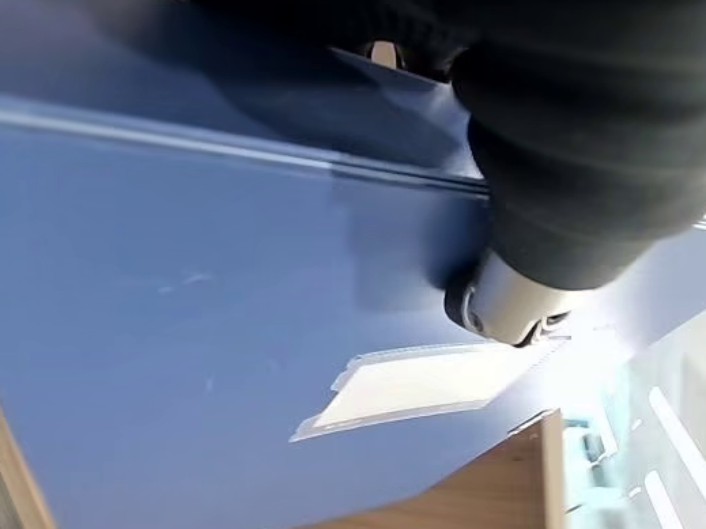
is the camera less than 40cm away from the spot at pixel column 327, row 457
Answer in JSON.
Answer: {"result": true}
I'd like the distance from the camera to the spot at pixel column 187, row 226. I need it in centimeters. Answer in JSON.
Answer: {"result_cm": 8.1}
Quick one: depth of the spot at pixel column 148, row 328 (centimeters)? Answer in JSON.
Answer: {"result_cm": 10.1}
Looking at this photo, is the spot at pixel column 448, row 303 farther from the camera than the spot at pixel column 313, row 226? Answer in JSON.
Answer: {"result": true}
